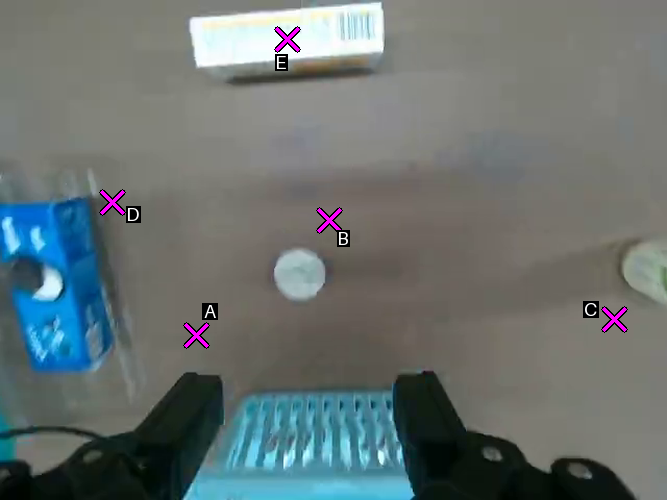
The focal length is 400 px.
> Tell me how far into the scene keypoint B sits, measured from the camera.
The camera sees keypoint B at a depth of 46.7 centimetres.
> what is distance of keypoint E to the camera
The camera depth at keypoint E is 32.7 centimetres.
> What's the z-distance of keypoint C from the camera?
Relative to the camera, keypoint C sits at a depth of 50.7 centimetres.
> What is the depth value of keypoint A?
The camera is separated from keypoint A by 50.7 centimetres.
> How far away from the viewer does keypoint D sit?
The z-distance from the camera to keypoint D is 45.8 centimetres.
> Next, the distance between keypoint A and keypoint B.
Straight-line distance, keypoint A to keypoint B: 22.4 centimetres.
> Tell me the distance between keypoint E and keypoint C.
The segment joining keypoint E and keypoint C has a length of 50.3 centimetres.
